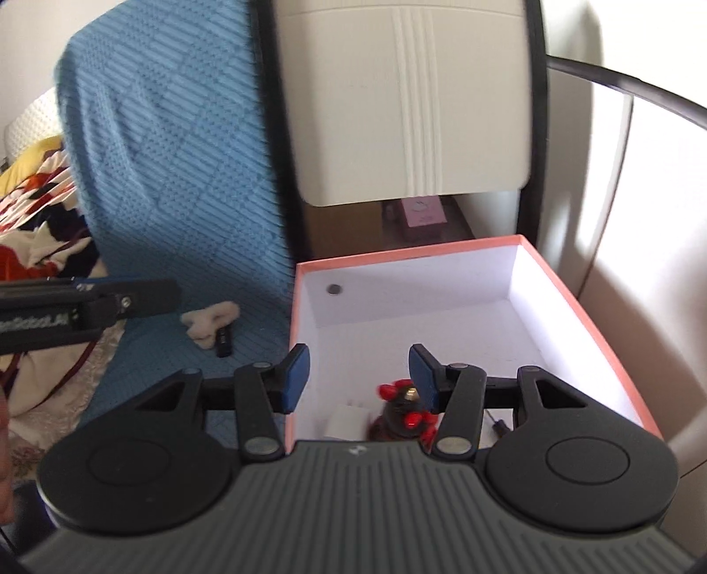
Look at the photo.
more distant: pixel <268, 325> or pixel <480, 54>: pixel <268, 325>
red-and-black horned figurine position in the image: <404, 415>
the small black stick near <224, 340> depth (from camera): 43.9 centimeters
